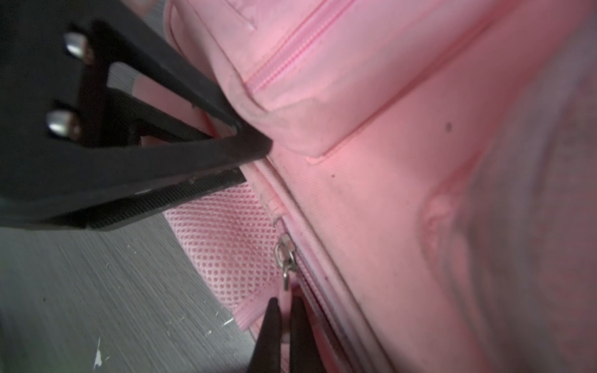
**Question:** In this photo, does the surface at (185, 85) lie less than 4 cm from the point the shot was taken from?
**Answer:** Nope.

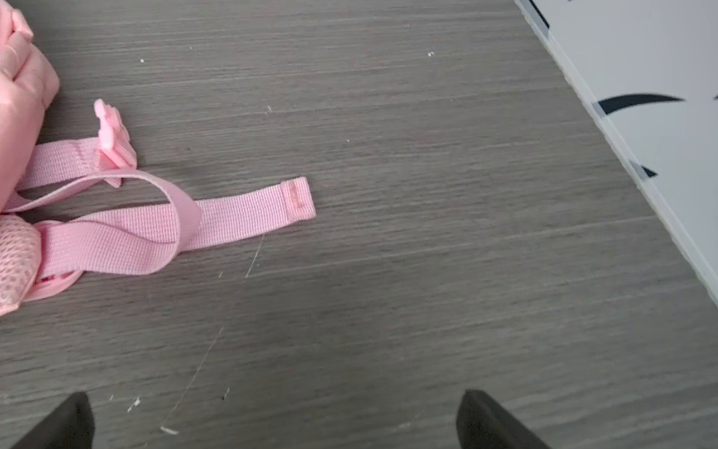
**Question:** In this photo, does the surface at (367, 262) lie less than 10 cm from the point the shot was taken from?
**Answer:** Nope.

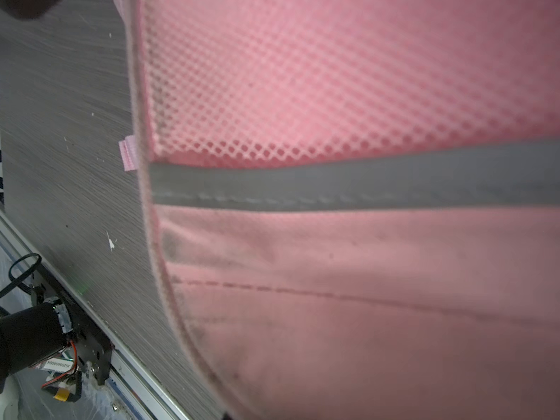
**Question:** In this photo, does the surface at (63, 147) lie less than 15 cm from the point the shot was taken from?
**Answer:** Nope.

